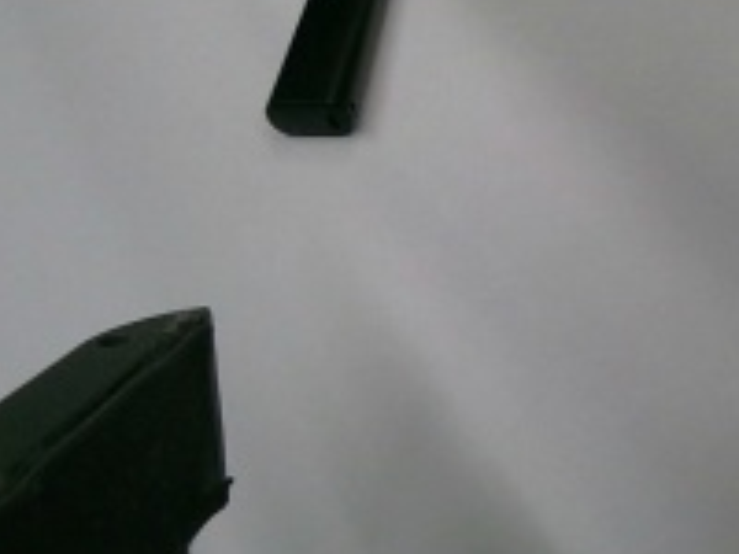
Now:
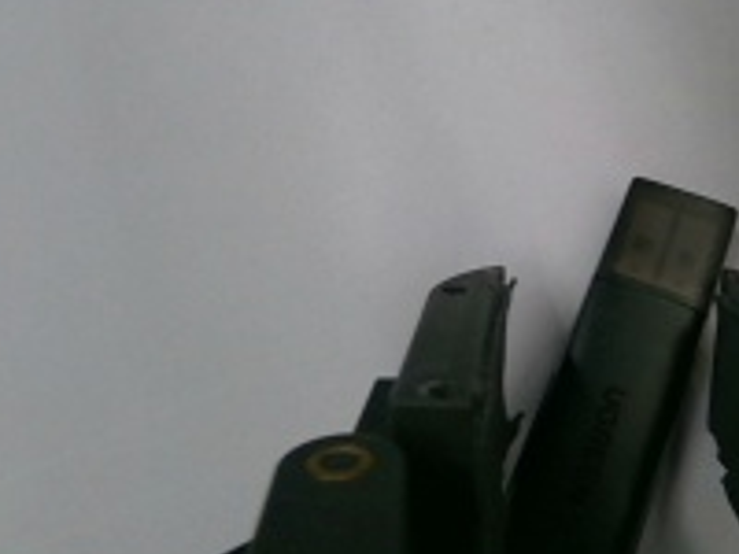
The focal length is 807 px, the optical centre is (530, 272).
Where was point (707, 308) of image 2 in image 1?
out of view
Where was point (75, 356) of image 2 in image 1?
[12, 112]
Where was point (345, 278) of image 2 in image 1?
[179, 35]
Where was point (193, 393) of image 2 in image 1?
[91, 108]
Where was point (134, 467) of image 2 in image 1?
[57, 149]
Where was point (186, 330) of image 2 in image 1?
[83, 82]
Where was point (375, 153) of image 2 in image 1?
out of view
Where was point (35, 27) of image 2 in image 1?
out of view
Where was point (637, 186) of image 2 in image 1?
out of view
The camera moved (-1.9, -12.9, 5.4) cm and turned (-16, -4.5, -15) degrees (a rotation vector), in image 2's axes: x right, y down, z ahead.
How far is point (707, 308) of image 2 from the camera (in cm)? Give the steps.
Same point in image 1: out of view, so can't triangulate
Estimated depth ~ 10.9 cm
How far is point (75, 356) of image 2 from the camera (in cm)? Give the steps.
Same point in image 1: (12, 112)
Lens distortion: small
Corrected for the turn = (12, 112) rotated by (16, 4.5, 15) degrees = (133, -264)
Disparity in y = -264 - 356 = -620 px
Pixels from centre = -264 - 272 = -536 px
Depth = (focal length * move down - pixels from centre * move ahead) / disparity = (807 * (-12.9) - (-536) * 5.4) / (-620) = (-10410.3 - (-2894.4)) / (-620) = -7515.9 / (-620) = 12.1 cm
